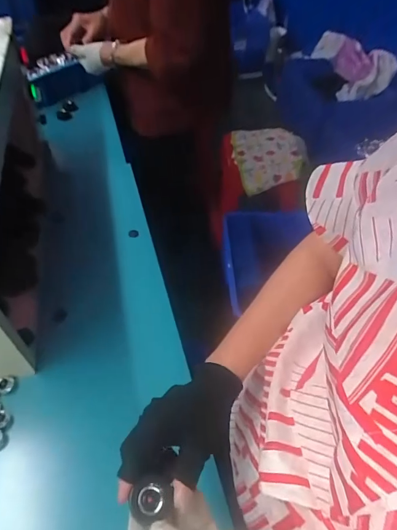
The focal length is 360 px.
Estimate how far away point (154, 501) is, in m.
0.311
